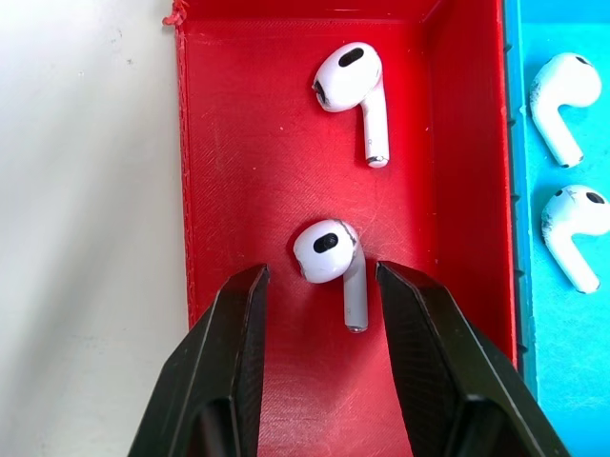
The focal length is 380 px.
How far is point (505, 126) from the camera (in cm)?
8.3
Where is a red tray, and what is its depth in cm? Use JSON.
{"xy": [274, 164], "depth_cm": 10.7}
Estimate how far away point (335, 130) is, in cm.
10.8
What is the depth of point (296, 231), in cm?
10.7
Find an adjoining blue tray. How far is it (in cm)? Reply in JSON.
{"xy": [564, 338], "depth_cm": 11.2}
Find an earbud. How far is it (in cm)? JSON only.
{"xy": [329, 252], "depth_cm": 9.6}
